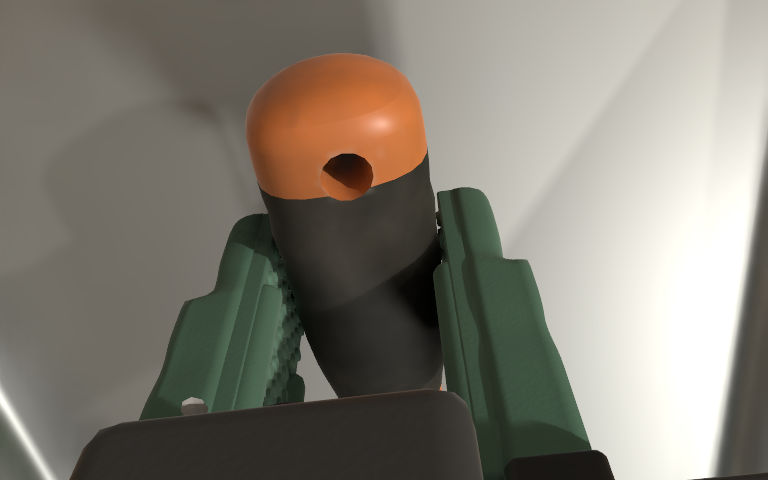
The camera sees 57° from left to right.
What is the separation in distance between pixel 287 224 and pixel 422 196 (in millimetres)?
25

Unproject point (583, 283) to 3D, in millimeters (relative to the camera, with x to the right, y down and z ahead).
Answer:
(62, 13, 218)

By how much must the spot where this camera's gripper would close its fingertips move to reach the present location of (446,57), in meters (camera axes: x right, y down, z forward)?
(0.020, -0.050, 0.021)

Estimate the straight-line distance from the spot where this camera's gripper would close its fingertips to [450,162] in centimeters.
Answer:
5.0

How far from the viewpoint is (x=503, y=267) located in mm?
121

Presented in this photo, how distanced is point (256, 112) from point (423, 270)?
43 millimetres

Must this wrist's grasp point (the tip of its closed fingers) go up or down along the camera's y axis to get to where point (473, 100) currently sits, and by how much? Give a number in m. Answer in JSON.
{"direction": "up", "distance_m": 0.040}

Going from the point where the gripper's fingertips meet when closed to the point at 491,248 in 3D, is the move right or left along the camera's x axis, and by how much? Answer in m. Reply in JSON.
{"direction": "right", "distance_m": 0.023}

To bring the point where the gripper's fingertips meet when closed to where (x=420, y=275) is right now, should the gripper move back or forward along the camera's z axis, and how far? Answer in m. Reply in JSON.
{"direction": "back", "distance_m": 0.023}

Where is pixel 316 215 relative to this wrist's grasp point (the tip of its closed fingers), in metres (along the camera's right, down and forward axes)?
(-0.008, -0.007, -0.036)

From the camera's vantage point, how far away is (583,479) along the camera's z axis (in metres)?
0.082

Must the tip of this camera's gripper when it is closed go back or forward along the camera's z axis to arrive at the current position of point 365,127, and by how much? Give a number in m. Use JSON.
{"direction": "back", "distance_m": 0.043}

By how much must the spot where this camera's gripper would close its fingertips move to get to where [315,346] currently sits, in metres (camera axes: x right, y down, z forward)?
(-0.010, 0.019, -0.012)

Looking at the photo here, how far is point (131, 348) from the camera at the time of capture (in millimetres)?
229

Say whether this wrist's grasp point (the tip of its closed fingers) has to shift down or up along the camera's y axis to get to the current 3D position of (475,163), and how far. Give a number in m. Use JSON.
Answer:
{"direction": "up", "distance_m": 0.024}

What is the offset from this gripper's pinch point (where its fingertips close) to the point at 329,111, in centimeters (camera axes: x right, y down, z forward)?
(-0.5, -2.4, -4.3)

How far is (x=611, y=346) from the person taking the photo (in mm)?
232

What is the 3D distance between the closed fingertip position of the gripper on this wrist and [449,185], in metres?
0.050

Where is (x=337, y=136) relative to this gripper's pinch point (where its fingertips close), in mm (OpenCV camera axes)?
(-4, -20, -43)

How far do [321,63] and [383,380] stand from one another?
6.6 centimetres
